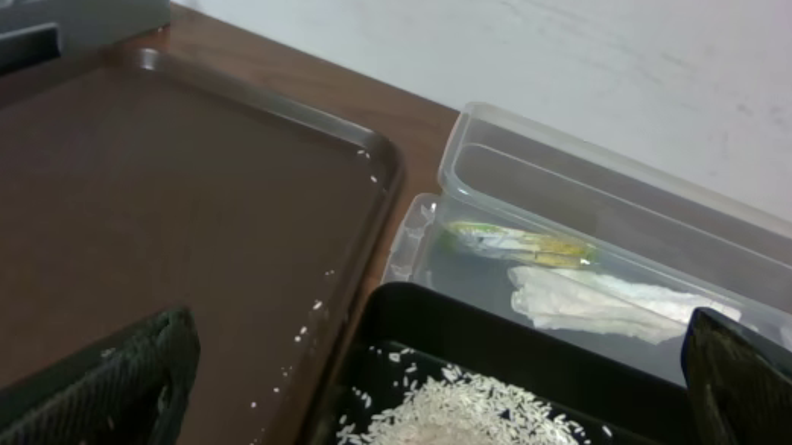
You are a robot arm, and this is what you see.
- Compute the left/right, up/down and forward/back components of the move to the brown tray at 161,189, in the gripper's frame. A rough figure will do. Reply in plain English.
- Move 19cm to the left, 8cm down and 23cm forward.
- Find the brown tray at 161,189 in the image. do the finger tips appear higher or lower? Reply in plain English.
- In the image, the finger tips appear lower than the brown tray at 161,189.
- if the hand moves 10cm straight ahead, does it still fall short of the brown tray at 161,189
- Yes.
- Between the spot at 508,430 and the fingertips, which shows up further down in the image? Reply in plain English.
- The spot at 508,430 is further down in the image.
